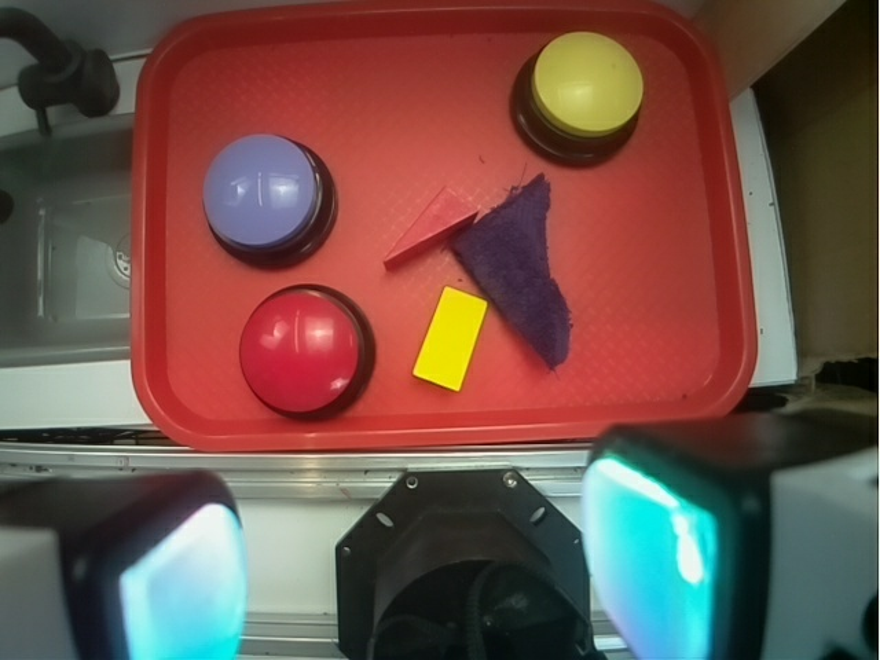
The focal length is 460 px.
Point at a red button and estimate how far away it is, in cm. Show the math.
Pixel: (303, 351)
Opposite edges: (256, 395), (344, 308)
Size in pixels = sqrt((344 - 256)^2 + (395 - 308)^2) = 124 px
Actual size ≈ 7.4 cm
Distance from the camera = focal length * actual size / size in pixels = 460 * 7.4 / 124 = 27.5 cm
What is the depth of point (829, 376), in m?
0.297
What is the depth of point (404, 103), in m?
0.309
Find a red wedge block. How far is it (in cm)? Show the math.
Pixel: (431, 228)
Opposite edges: (392, 270), (466, 196)
Size in pixels = sqrt((466 - 392)^2 + (270 - 196)^2) = 105 px
Actual size ≈ 6.6 cm
Distance from the camera = focal length * actual size / size in pixels = 460 * 6.6 / 105 = 28.9 cm
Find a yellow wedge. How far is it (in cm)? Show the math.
Pixel: (451, 338)
Opposite edges: (434, 384), (469, 293)
Size in pixels = sqrt((469 - 434)^2 + (384 - 293)^2) = 97 px
Actual size ≈ 6.3 cm
Distance from the camera = focal length * actual size / size in pixels = 460 * 6.3 / 97 = 29.9 cm
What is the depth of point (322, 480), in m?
0.285
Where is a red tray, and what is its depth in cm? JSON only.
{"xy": [179, 400], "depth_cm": 28.9}
